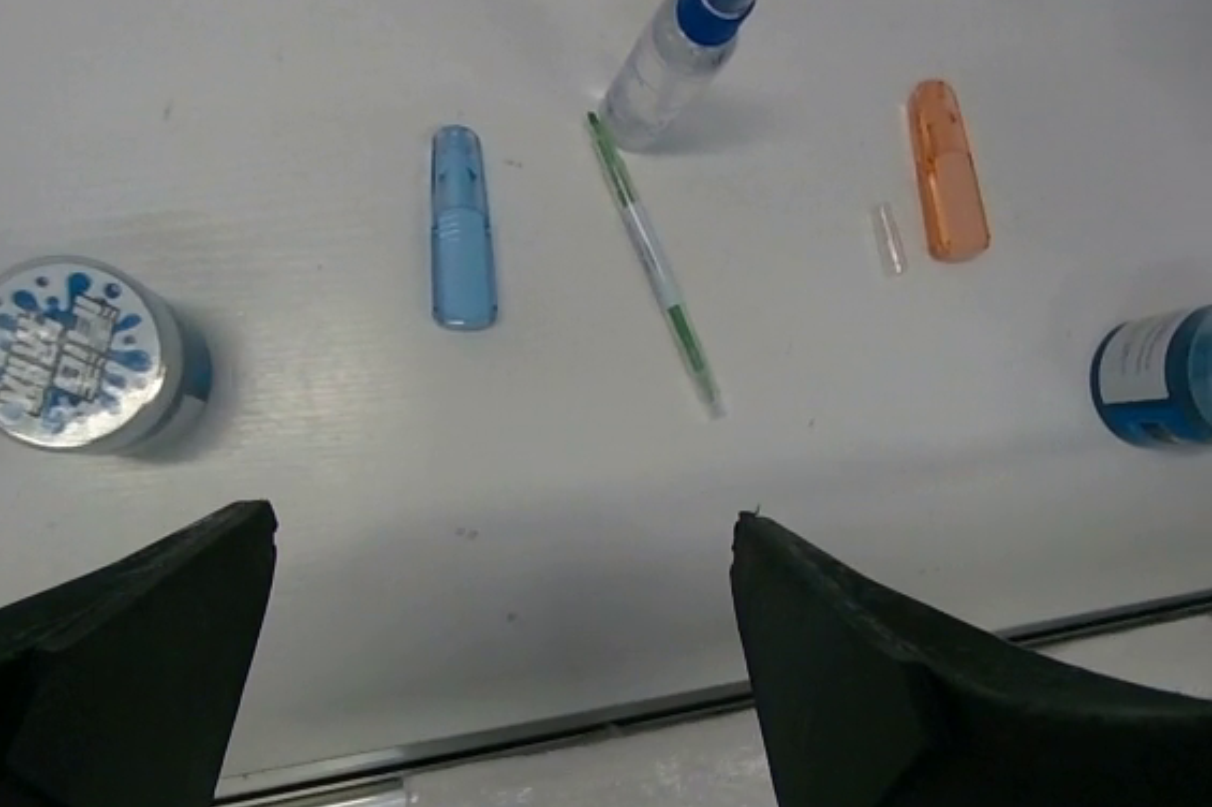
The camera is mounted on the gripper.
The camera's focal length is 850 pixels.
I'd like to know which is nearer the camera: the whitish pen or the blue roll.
the blue roll
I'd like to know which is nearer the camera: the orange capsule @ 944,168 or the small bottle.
the small bottle
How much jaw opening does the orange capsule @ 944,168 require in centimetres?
3 centimeters
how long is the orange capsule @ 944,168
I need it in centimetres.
9 centimeters
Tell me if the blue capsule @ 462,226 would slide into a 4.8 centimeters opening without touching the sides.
yes
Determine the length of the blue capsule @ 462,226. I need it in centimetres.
9 centimeters
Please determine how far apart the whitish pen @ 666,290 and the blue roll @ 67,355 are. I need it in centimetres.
23 centimeters
